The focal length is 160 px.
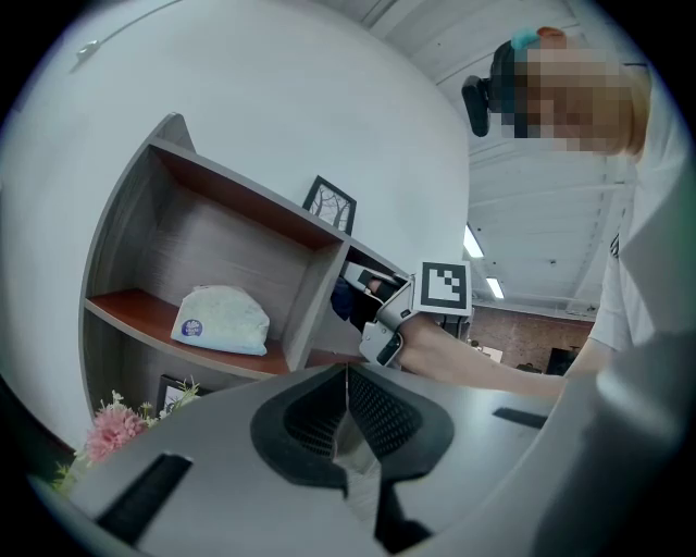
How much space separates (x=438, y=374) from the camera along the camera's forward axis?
6.62 inches

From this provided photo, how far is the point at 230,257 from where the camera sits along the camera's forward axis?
26.0cm

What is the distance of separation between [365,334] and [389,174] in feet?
1.515

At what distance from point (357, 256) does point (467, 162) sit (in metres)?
1.137

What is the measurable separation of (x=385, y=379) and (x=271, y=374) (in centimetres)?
17.3

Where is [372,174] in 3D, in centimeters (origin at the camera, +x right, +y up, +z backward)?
(6.4, 29.1, -40.5)

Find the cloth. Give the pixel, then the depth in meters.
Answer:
[350,302], 0.245 meters

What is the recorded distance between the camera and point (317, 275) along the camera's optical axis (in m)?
0.266

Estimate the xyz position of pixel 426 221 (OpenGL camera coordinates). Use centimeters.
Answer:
(27.5, 20.7, -53.0)

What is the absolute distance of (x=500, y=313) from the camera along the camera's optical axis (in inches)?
128.44

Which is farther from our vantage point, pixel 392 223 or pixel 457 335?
pixel 392 223

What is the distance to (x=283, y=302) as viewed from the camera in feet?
1.037

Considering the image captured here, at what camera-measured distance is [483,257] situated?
237.1 cm

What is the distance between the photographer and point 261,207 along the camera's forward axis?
0.206 meters

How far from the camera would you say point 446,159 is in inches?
24.52

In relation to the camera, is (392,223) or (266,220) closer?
(266,220)

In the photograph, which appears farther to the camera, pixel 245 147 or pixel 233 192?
pixel 245 147

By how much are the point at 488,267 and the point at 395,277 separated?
348.6cm
